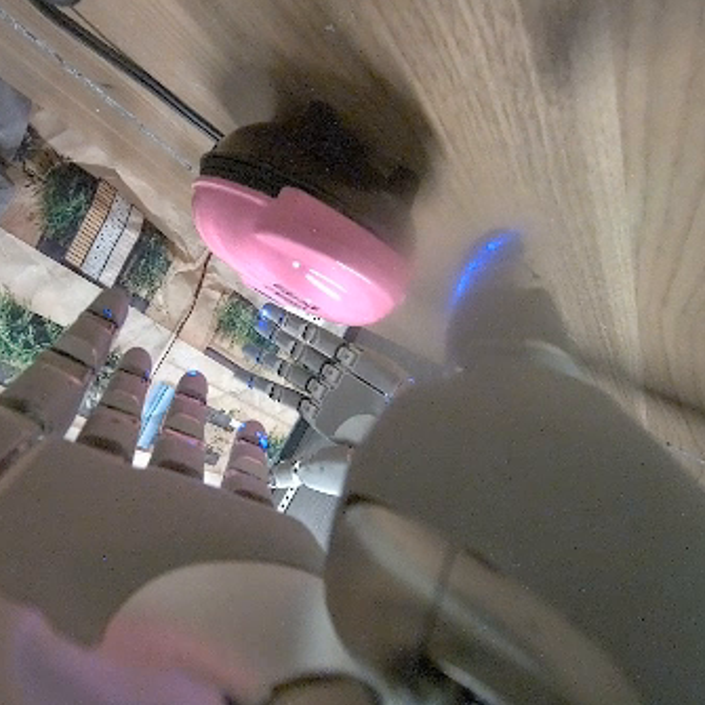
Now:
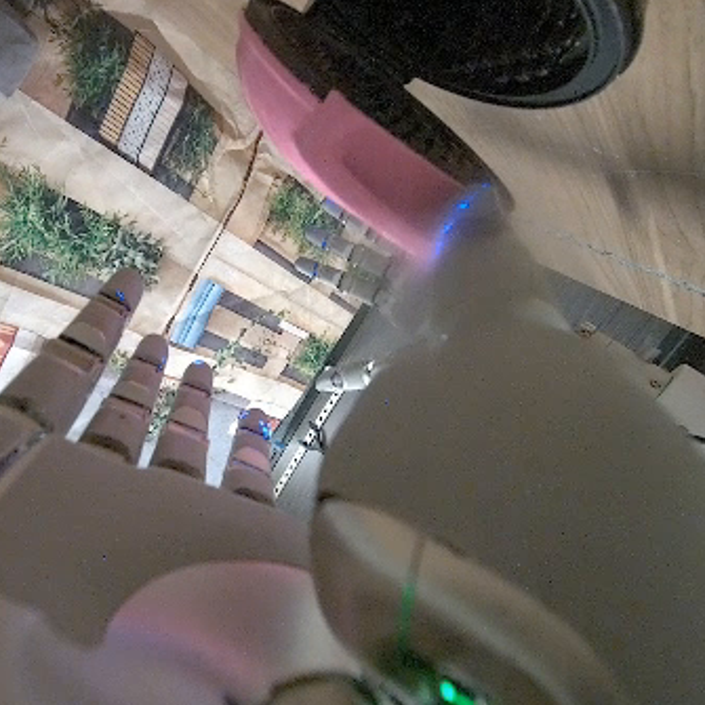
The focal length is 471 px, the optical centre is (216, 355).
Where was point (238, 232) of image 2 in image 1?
[190, 340]
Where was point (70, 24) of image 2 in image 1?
[44, 173]
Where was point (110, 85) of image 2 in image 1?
[76, 220]
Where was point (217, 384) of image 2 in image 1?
hidden
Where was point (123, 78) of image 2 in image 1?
[88, 215]
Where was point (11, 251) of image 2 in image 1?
out of view
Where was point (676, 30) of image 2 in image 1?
[460, 241]
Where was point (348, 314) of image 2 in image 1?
[294, 412]
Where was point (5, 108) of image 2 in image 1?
out of view
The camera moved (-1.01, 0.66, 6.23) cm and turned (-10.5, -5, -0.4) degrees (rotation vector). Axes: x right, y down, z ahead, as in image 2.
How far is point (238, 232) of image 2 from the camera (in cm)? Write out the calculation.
Match in image 1: (190, 340)
Lens distortion: small, but non-square pixels can throw off triangulation
Depth ≈ 77.0 cm
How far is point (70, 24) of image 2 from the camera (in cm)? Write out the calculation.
Match in image 1: (44, 173)
Lens distortion: small, but non-square pixels can throw off triangulation
Depth ≈ 51.8 cm
